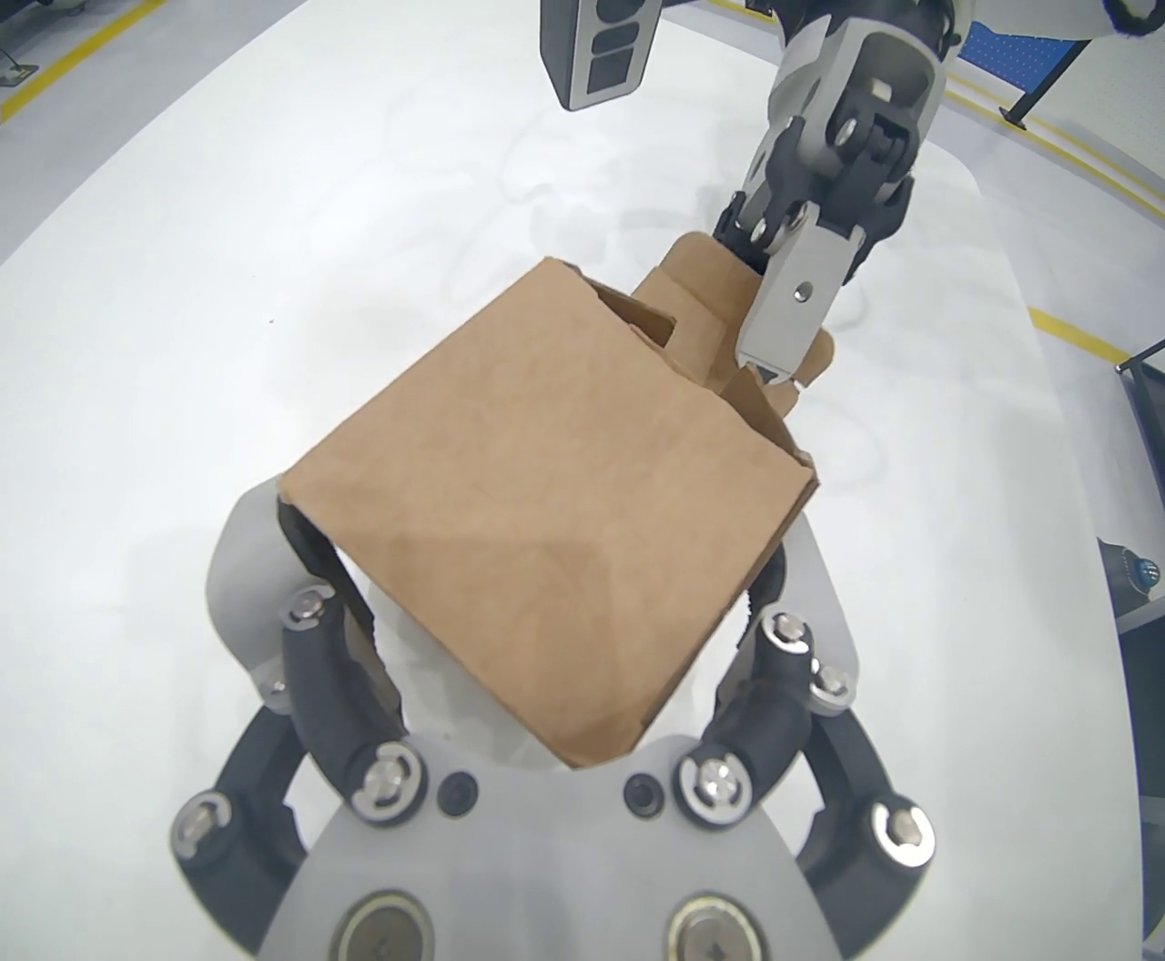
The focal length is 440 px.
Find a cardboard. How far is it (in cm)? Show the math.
Pixel: (568, 501)
Endpoints: (459, 329), (738, 593)
Span in the image = √((738 - 459)² + (593 - 329)²) = 384 px
Physical span ≈ 8.5 cm
Distance = focal length · physical span / span in the image = 440 · 8.5 / 384 = 9.7 cm
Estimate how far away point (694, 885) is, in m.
0.05
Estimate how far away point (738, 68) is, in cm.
35.9
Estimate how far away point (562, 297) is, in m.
0.11
